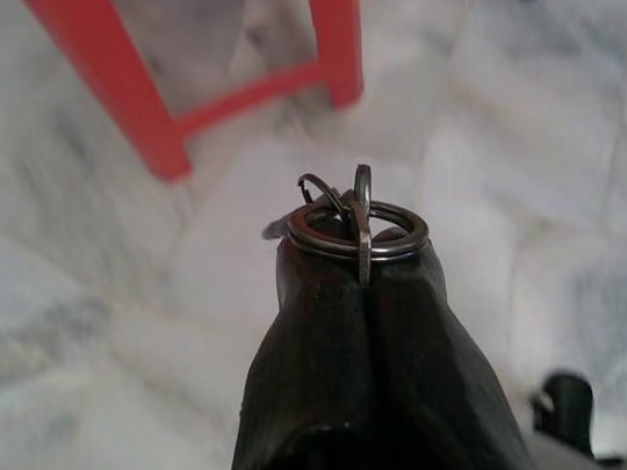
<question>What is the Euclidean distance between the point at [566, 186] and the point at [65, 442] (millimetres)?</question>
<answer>824 millimeters</answer>
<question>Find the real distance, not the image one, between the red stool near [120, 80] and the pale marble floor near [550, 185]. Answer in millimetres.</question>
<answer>613 millimeters</answer>
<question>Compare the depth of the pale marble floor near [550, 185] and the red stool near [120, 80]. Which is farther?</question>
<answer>the pale marble floor</answer>
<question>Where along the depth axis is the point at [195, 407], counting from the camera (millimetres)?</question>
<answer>667 millimeters</answer>
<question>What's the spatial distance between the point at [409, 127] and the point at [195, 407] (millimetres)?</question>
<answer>523 millimeters</answer>
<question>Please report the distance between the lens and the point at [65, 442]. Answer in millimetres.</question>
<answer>665 millimeters</answer>
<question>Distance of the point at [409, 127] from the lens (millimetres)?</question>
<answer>728 millimeters</answer>
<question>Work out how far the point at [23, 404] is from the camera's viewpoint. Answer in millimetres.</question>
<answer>676 millimeters</answer>
